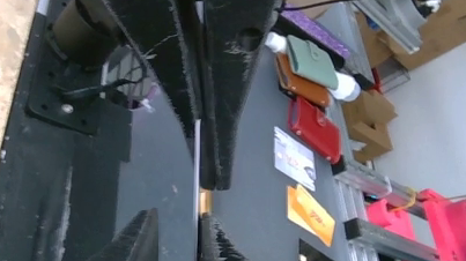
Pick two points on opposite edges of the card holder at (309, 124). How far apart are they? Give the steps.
True size ≈ 11.3 cm
Opposite edges: (290, 107), (340, 150)
Size in pixels = √((340 - 290)² + (150 - 107)²) = 66 px
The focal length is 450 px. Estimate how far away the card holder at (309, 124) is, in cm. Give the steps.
Depth = focal length × true size / size in pixels = 450 × 11.3 / 66 = 77.0 cm
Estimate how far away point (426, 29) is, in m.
2.51
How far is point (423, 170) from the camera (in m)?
2.46
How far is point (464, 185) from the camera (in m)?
2.28
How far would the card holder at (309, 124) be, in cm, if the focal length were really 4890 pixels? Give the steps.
Depth = focal length × true size / size in pixels = 4890 × 11.3 / 66 = 837.2 cm
